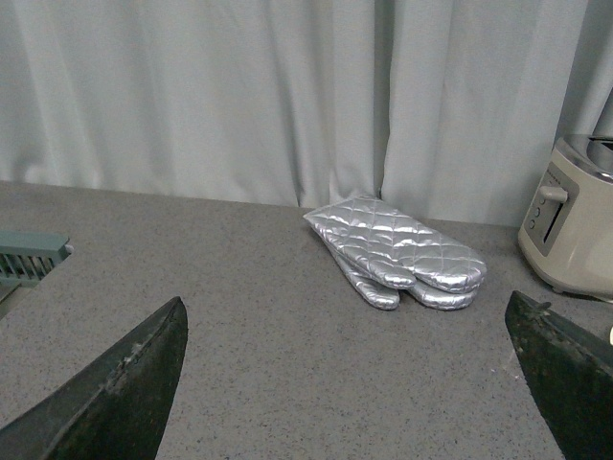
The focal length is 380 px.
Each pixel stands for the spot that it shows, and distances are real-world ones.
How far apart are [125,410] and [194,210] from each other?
66.4 centimetres

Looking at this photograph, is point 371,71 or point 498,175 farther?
point 498,175

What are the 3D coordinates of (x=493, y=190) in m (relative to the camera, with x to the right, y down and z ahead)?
(0.323, -0.078, 0.655)

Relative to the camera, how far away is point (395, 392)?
15.77 inches

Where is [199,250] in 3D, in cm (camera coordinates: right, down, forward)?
(-16.8, 2.3, 60.4)

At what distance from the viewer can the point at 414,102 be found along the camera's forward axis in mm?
579

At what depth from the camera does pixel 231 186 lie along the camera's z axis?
72.6cm

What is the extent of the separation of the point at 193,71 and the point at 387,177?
0.366 meters

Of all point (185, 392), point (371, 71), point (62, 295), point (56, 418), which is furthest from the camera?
point (371, 71)

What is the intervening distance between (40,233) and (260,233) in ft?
1.175

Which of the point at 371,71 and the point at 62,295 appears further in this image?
the point at 371,71

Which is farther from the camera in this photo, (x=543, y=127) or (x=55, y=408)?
(x=543, y=127)

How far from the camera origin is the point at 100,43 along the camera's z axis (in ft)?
1.991

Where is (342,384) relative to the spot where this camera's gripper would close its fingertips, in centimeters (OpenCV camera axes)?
(2.9, 14.0, 30.5)

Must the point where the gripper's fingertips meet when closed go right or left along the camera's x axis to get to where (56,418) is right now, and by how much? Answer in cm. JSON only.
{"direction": "left", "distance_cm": 5.0}

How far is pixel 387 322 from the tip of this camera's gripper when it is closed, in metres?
0.406

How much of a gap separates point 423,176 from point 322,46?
26.7 centimetres

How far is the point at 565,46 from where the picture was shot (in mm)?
520

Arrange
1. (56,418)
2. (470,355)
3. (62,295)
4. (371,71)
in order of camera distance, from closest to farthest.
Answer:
1. (56,418)
2. (470,355)
3. (62,295)
4. (371,71)

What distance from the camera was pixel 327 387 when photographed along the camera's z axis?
1.326ft

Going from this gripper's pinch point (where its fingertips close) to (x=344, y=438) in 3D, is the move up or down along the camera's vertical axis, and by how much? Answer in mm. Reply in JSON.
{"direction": "down", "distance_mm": 172}

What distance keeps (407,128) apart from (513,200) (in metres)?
0.232

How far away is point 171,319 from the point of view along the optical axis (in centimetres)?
8.8

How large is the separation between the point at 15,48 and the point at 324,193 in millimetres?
580

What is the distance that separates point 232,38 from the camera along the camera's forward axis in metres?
0.582

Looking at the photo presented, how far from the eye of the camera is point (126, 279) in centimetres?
54.3

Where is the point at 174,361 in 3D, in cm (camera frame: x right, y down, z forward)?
(-3.1, 3.0, 8.9)
